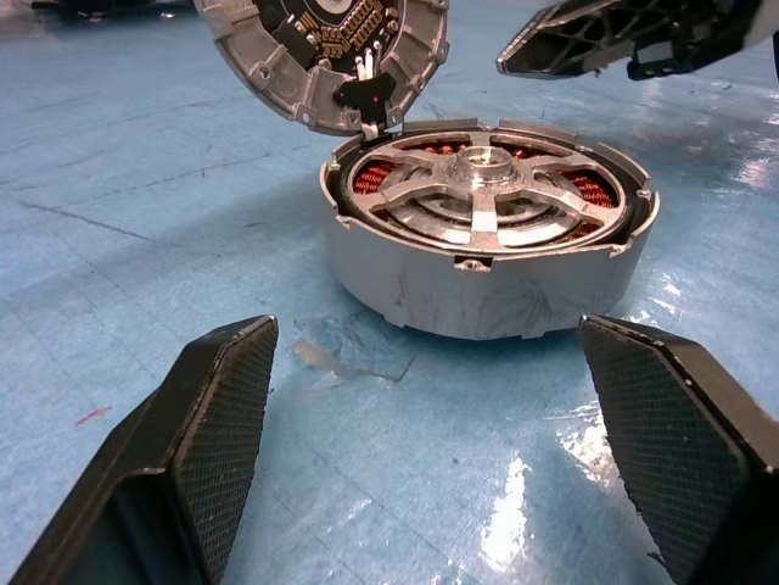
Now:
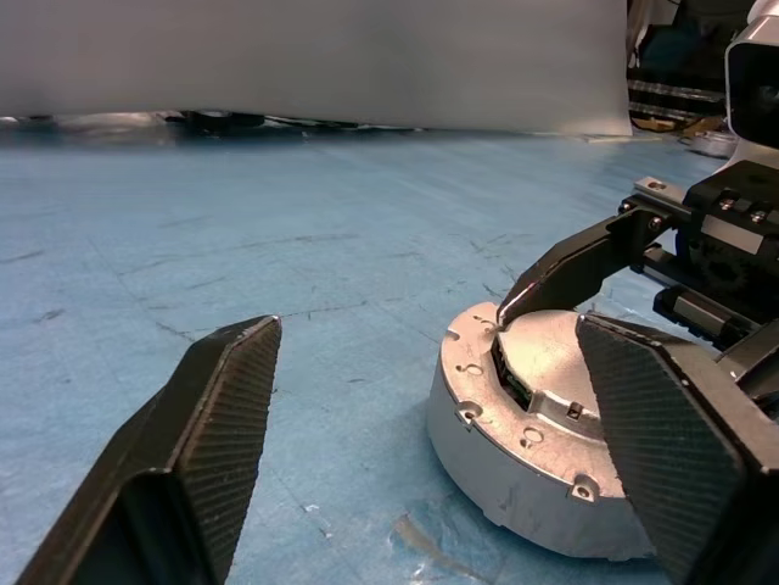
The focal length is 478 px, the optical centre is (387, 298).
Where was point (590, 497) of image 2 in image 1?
[482, 268]
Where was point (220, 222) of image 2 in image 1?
[102, 100]
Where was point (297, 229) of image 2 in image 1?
[192, 97]
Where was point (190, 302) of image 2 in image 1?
[63, 178]
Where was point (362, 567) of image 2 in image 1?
hidden
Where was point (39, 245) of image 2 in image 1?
out of view
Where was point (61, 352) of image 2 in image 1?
out of view
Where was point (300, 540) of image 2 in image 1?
hidden
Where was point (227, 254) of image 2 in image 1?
[108, 128]
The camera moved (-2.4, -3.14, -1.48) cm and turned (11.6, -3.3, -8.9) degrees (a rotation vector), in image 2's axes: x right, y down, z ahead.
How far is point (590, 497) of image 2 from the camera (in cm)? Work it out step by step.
In image 1: (482, 268)
Lens distortion: small
With the camera's turn undone = (482, 268) rotated by (-11.6, 3.3, 8.9) degrees = (508, 383)
Parallax in y = 383 - 497 = -114 px
Pixels from centre = 383 - 298 = 85 px
Depth = (focal length * move down - pixels from centre * move ahead) / parallax = (478 * (-3.14) - 85 * (-1.48)) / (-114) = (-1500.92 - (-125.8)) / (-114) = -1375.12 / (-114) = 12.1 cm
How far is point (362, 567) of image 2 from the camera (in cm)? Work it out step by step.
In image 1: hidden, so can't triangulate
Depth ≈ 12.7 cm
